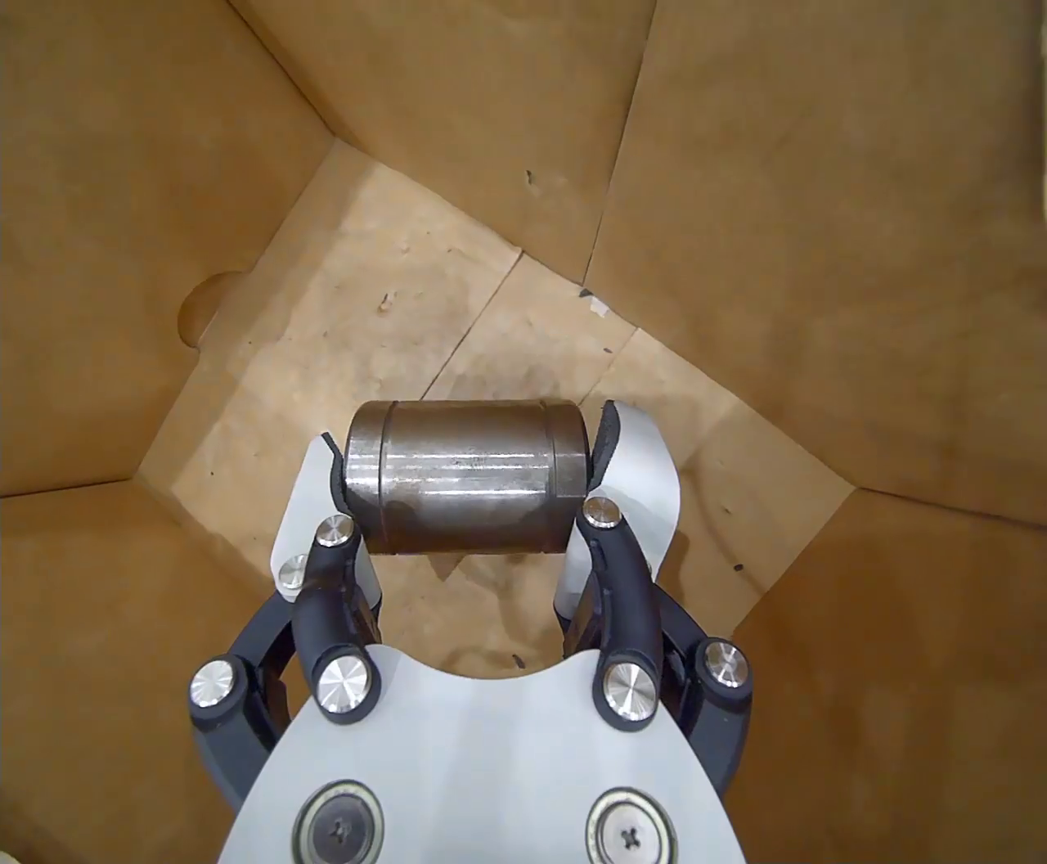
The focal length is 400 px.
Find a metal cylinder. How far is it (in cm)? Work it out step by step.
Location: (434, 475)
Edge pixels: (466, 401), (468, 552)
Size in pixels = sqrt((468 - 466)**2 + (552 - 401)**2) = 151 px
True size ~ 4.3 cm
Distance = focal length * true size / size in pixels = 400 * 4.3 / 151 = 11.4 cm
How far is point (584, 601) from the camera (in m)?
0.081
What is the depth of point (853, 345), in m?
0.090
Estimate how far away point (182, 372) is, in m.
0.205
